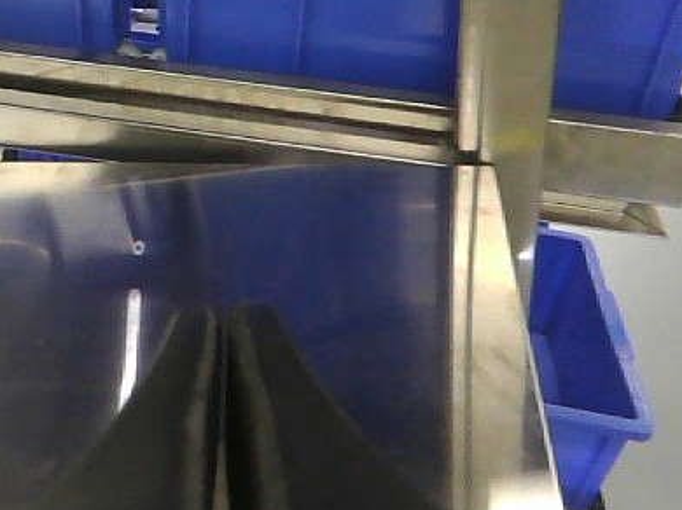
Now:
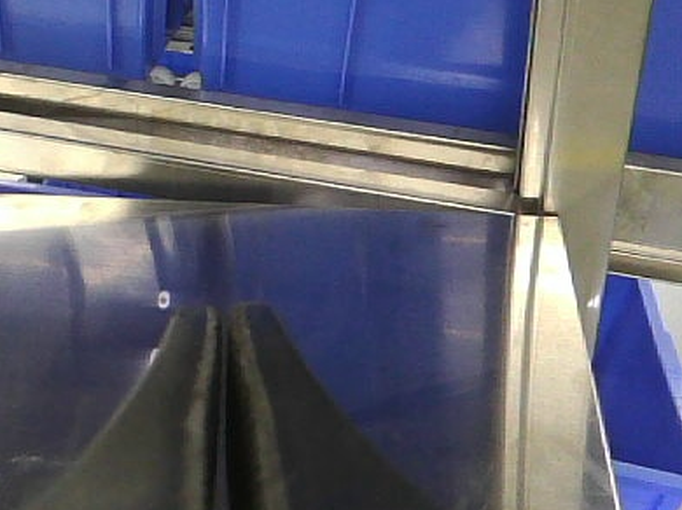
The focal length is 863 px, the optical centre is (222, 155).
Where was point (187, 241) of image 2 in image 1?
[158, 199]
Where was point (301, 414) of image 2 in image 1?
on the gripper
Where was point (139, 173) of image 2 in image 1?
[110, 139]
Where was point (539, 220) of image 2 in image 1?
[476, 170]
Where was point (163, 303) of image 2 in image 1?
[138, 250]
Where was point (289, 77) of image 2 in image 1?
[248, 49]
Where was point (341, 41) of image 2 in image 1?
[295, 13]
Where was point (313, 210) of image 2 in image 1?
[273, 168]
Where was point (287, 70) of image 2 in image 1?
[246, 42]
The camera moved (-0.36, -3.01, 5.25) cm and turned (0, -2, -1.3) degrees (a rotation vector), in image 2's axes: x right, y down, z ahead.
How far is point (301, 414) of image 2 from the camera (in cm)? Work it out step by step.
Match in image 1: it moves with the camera, so can't triangulate
Depth ~ 8.8 cm
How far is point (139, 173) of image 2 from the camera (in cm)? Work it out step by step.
Match in image 1: (110, 139)
Lens distortion: small
Without the rotation = (110, 139) rotated by (0, 2, 1.3) degrees = (141, 137)
Disparity in y = 137 - 173 = -36 px
Pixels from centre = 137 - 155 = -18 px
Depth = (focal length * move down - pixels from centre * move ahead) / disparity = (863 * (-3.01) - (-18) * 5.25) / (-36) = (-2597.63 - (-94.5)) / (-36) = -2503.13 / (-36) = 69.5 cm
